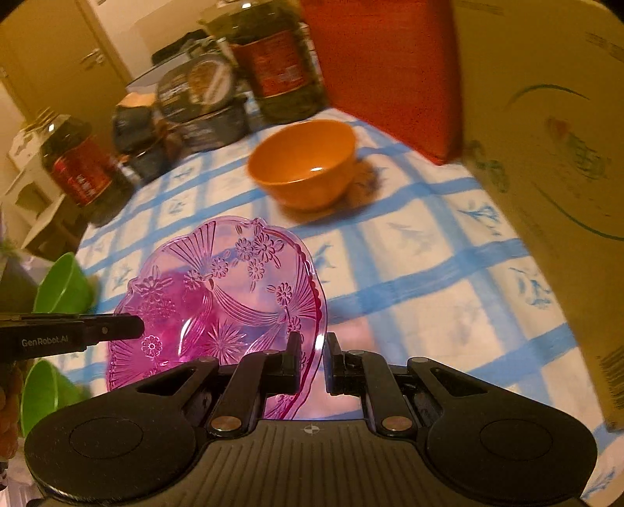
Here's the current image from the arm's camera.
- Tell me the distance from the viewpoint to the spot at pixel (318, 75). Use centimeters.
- about 52.8 cm
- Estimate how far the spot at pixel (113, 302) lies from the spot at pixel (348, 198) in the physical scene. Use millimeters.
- about 414 mm
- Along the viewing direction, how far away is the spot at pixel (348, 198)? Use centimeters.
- about 38.3 cm
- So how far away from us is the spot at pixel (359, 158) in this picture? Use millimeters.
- about 422 mm
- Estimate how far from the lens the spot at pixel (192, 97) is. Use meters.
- about 0.498 m
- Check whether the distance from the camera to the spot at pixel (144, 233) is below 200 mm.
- no
